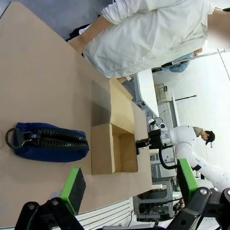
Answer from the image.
Question: distance camera the pouch at pixel (50, 142)
Use centimeters.
Answer: 35.2 centimetres

Question: distance camera the point at (35, 41)
Use centimeters.
Answer: 46.1 centimetres

Question: distance camera the point at (84, 74)
Use centimeters.
Answer: 68.4 centimetres

Question: distance camera the box at pixel (100, 156)
Use centimeters.
Answer: 60.4 centimetres

Question: distance camera the point at (134, 12)
Use centimeters.
Answer: 62.8 centimetres

Question: distance camera the point at (191, 148)
Use centimeters.
Answer: 78.5 centimetres

Question: What depth would a depth sensor at the camera report for the point at (31, 112) in centimeters?
Answer: 42.0 centimetres

Question: Camera distance of the point at (210, 212) in centimeters?
Answer: 8.8 centimetres

